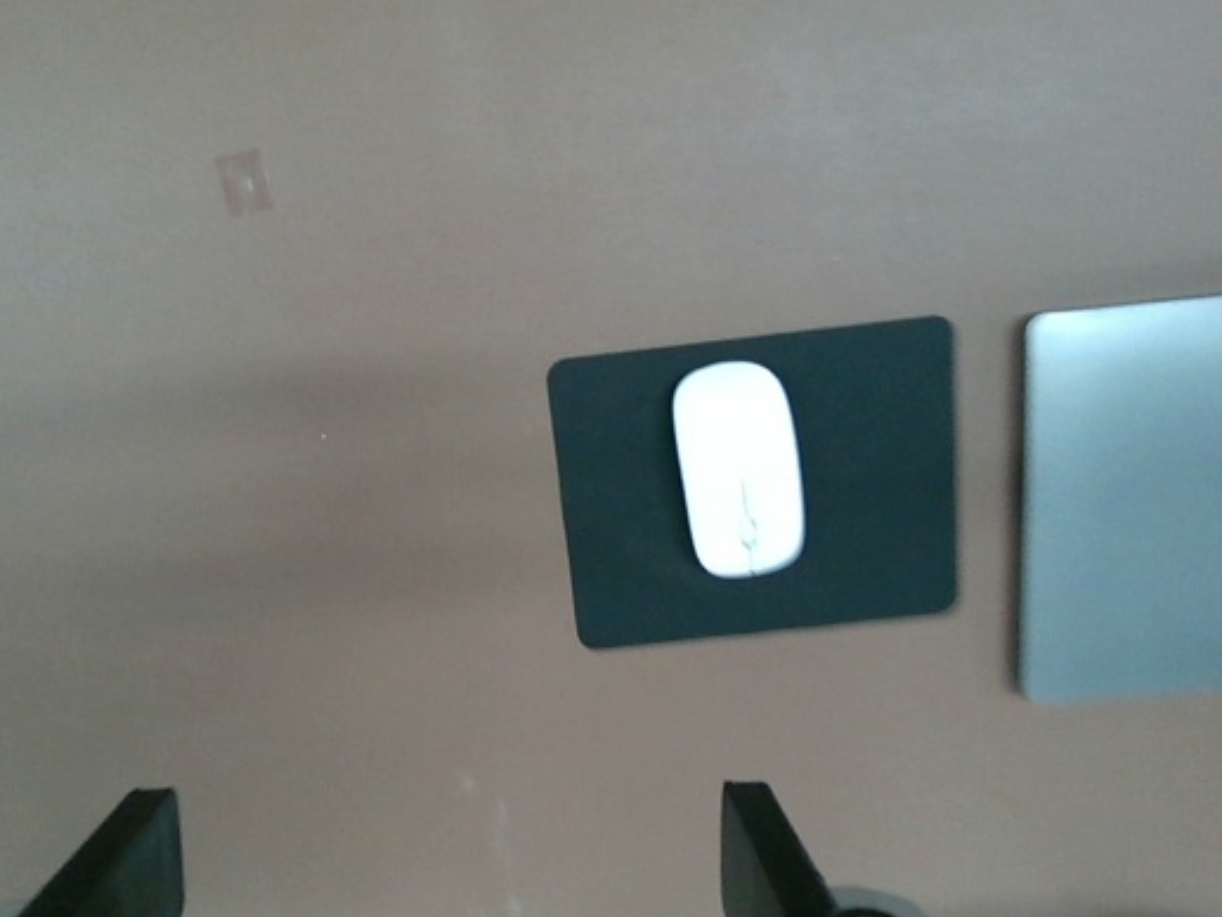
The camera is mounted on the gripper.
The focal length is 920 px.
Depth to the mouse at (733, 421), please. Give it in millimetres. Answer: 465
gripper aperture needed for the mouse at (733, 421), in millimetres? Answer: 60
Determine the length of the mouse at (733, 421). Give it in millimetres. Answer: 116
